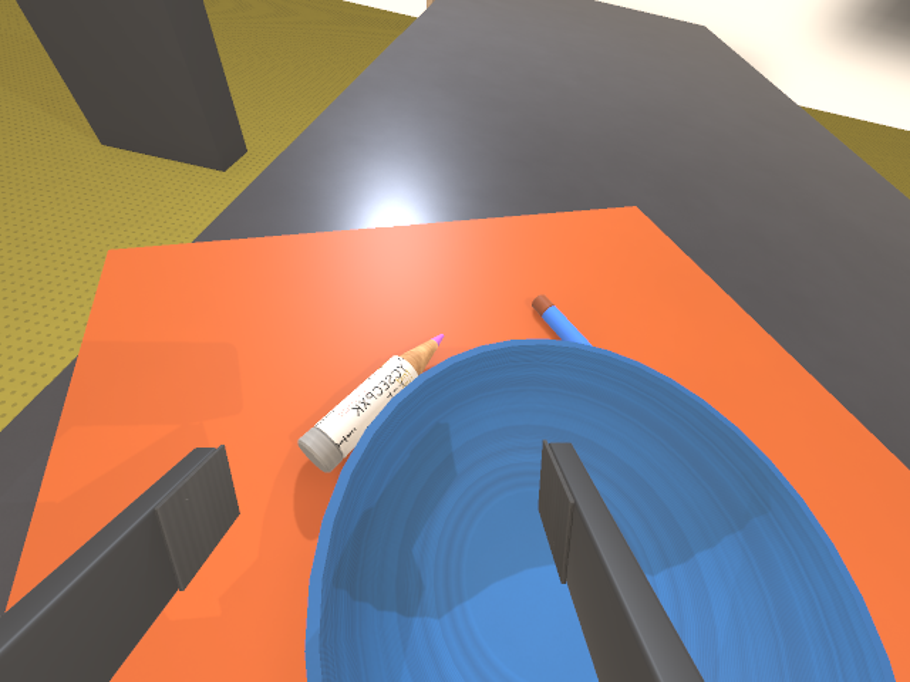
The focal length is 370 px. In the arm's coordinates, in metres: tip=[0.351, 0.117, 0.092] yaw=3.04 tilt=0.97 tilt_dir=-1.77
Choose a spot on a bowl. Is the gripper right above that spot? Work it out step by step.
Bowl: at (481, 561)
Spot straight below the gripper: (387, 507)
Offset right in the picture ≈ 0.036 m
Offset up in the picture ≈ -0.013 m
Picture right, in the arm's axes = (cos(yaw), sin(yaw)) = (cos(3.04), sin(3.04)) = (-0.995, 0.101)
Picture up, in the arm's axes = (-sin(yaw), cos(yaw)) = (-0.101, -0.995)
Move = offset right × picture right + offset up × picture up = 0.036 × (-0.995, 0.101) + (-0.013) × (-0.101, -0.995) = (-0.035, 0.017) m
Goal = tip + move = (0.351, 0.117) + (-0.035, 0.017) = (0.316, 0.134) m
Distance to move = √((-0.035)² + 0.017²) = 0.039 m
Lined up (within 0.02 m)? 0.039 ≥ 0.02, so no
